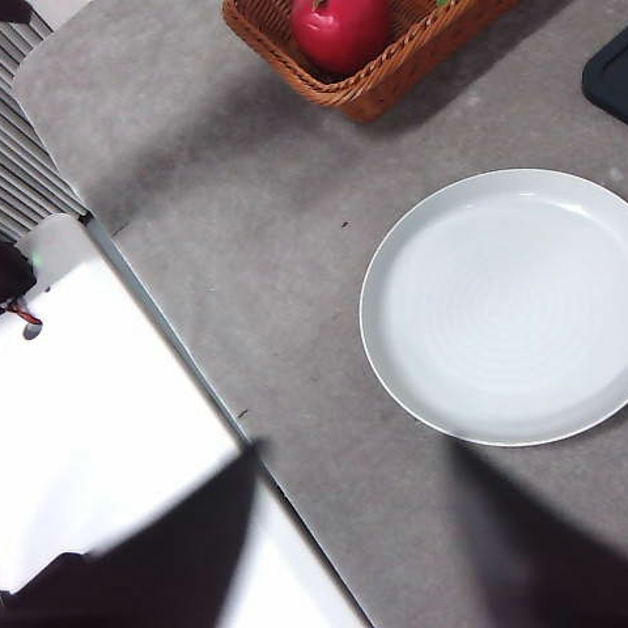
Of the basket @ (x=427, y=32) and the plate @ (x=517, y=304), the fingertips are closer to the plate.
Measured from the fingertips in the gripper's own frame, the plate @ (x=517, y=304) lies 105 millimetres to the right, 59 millimetres down and 246 millimetres forward.
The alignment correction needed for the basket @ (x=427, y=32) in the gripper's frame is 52 millimetres to the right and 105 millimetres up.
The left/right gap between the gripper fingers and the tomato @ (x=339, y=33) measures 9 millimetres to the left.
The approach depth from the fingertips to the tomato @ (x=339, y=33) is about 382 millimetres.
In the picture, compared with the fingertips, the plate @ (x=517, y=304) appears higher.
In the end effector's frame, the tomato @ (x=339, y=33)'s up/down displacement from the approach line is 106 millimetres up.
